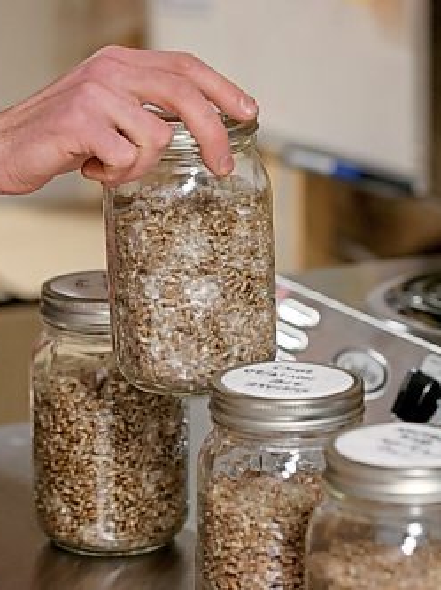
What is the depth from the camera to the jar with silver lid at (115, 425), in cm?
159.7
